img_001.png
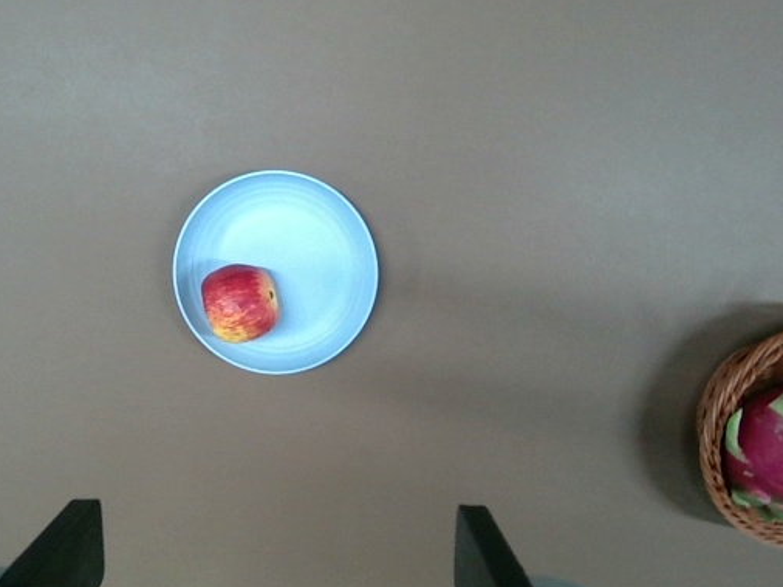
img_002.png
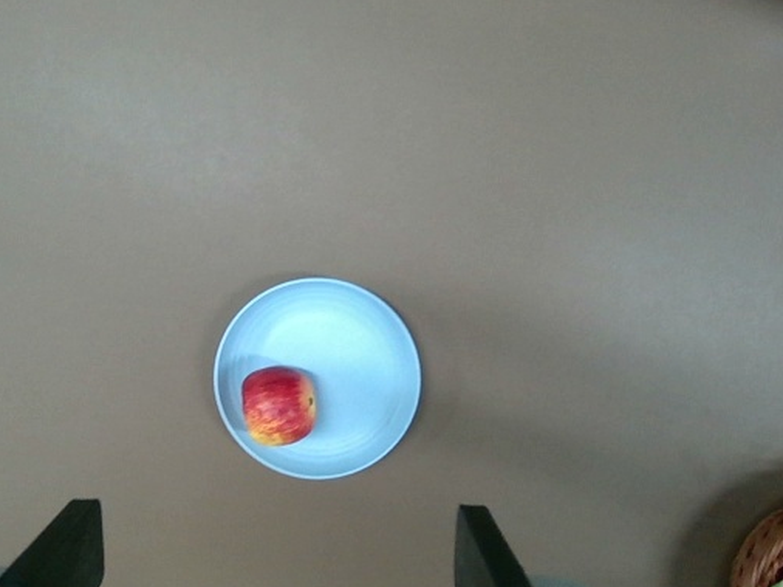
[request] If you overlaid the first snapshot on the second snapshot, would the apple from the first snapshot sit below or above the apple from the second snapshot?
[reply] Above.
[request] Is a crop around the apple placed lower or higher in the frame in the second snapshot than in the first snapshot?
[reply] Lower.
